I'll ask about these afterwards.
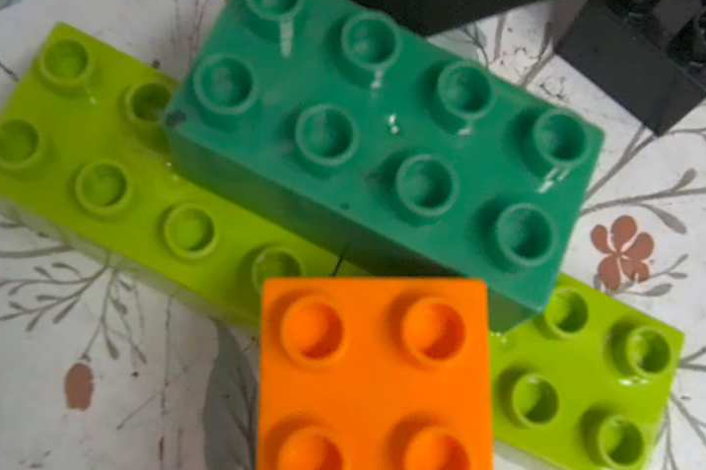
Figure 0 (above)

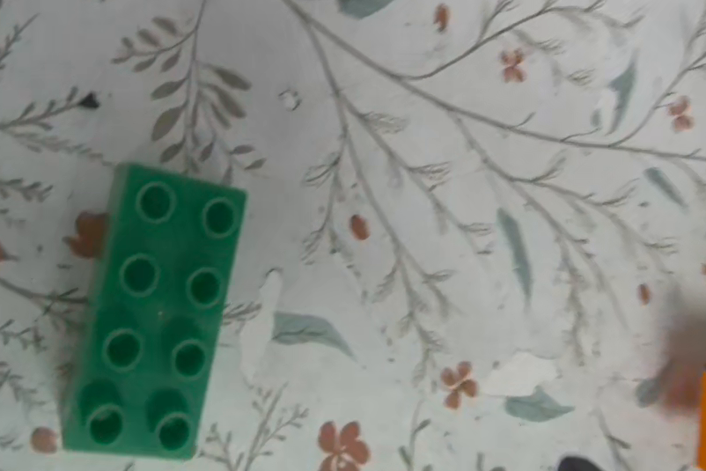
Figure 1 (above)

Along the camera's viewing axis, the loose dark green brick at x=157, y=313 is 13.6 cm out.
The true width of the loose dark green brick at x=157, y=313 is 3.0 cm.
